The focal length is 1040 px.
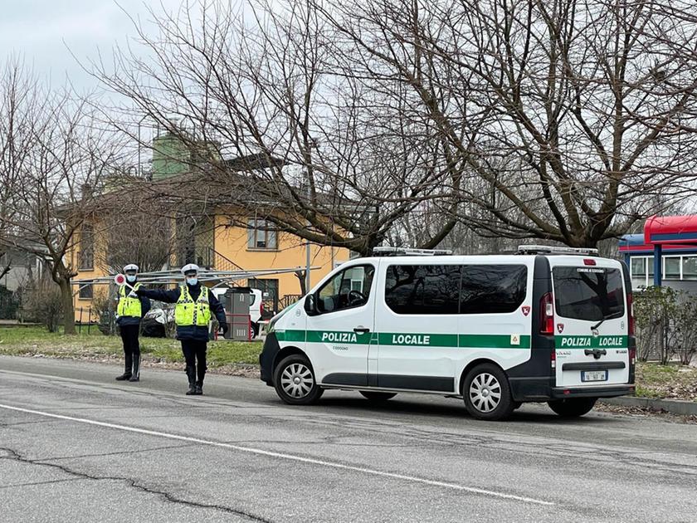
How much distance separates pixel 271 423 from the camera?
11368 mm

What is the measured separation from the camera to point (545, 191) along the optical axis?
54.1 feet

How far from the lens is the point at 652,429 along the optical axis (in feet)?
39.7

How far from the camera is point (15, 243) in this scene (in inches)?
1194

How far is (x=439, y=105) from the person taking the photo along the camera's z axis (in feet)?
57.2

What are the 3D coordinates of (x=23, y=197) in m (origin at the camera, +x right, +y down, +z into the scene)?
(-9.44, -1.85, 29.90)

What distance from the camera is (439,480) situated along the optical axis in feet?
25.7

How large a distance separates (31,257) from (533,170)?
36346mm

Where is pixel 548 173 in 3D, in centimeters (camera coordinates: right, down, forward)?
(331, -146, 1741)

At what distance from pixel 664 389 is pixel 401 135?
5596mm

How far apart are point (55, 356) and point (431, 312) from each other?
14.5 meters

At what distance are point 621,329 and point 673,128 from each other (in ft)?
8.30

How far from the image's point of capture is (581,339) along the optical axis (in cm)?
1231

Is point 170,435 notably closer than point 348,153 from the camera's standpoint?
Yes

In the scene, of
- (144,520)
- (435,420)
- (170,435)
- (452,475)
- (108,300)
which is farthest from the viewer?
(108,300)

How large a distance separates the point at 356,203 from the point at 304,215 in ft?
3.24

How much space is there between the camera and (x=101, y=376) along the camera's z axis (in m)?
18.7

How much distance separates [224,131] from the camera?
61.8ft

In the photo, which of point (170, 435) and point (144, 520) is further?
point (170, 435)

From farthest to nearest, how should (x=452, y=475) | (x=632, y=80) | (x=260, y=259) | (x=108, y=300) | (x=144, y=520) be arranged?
(x=260, y=259)
(x=108, y=300)
(x=632, y=80)
(x=452, y=475)
(x=144, y=520)

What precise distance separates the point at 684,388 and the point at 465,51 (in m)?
5.95

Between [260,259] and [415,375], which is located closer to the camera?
[415,375]

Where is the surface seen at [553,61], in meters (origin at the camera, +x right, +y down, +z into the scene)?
(3.10, -3.04, 15.90)
